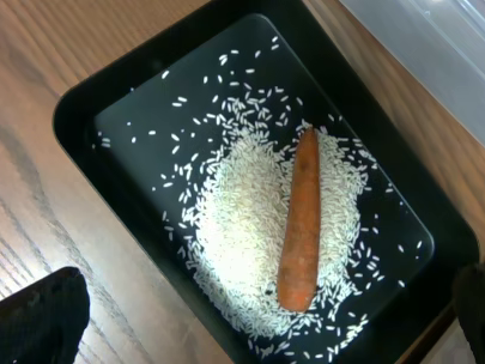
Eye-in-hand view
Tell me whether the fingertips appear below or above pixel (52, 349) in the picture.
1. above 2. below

1. above

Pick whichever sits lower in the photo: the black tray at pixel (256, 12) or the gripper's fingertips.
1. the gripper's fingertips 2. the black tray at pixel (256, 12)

1. the gripper's fingertips

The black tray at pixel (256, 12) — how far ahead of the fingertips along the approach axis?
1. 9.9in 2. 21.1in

1. 9.9in

